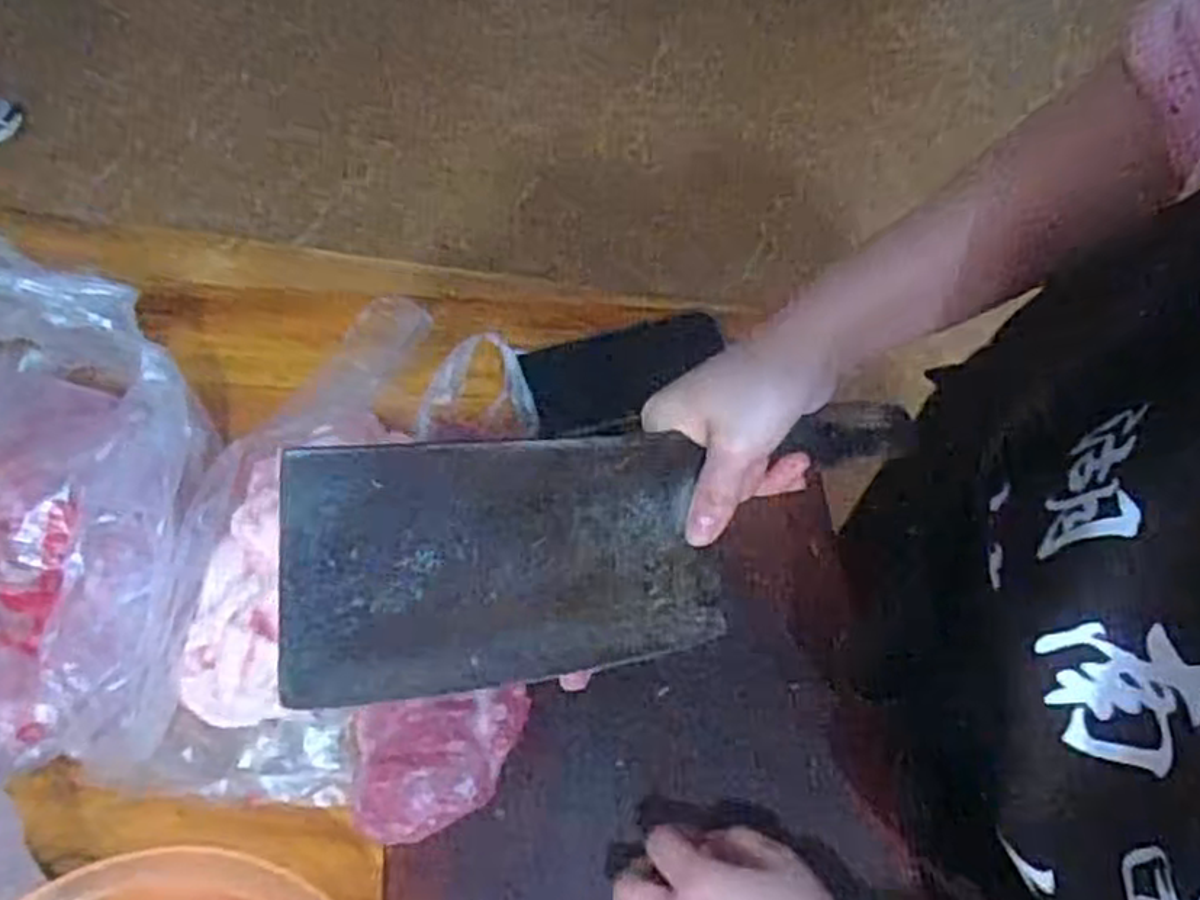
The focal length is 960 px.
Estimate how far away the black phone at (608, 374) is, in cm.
68.6
